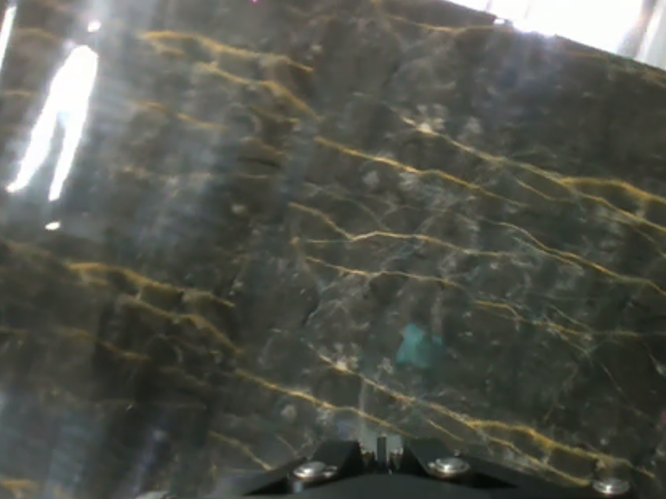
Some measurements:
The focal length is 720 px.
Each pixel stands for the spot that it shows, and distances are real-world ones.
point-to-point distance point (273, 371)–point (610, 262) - 8 inches
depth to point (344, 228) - 17 inches
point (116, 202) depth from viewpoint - 18 inches
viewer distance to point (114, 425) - 18 inches
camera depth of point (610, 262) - 15 inches
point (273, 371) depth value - 17 inches
